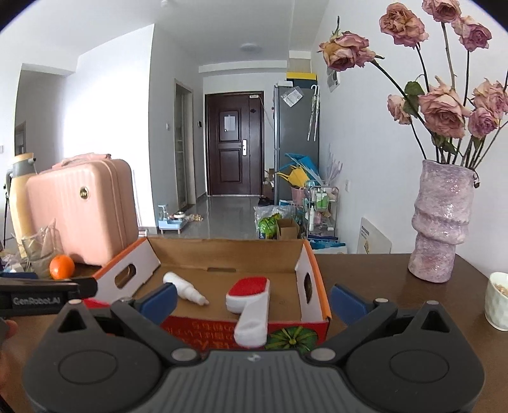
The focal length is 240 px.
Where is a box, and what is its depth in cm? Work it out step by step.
Location: (288, 230)
Endpoints: (277, 229), (299, 229)
Span in pixels = 299 - 277 = 22 px
Real span ≈ 21.0 cm
Depth = focal length × real span / span in pixels = 240 × 21.0 / 22 = 229.1 cm
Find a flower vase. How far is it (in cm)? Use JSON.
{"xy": [443, 202], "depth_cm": 32.7}
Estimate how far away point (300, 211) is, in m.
2.369
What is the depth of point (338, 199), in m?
1.909
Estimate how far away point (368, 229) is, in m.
1.247
